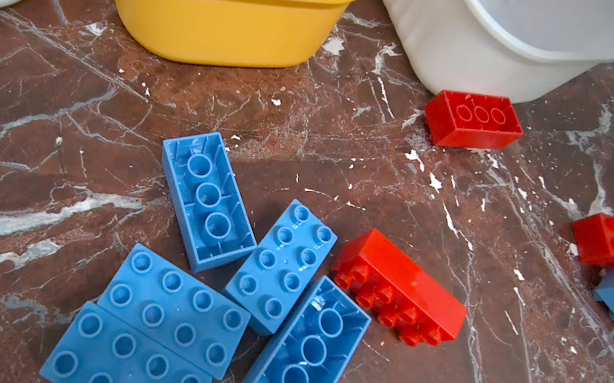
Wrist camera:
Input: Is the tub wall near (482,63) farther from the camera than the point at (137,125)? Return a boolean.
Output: true
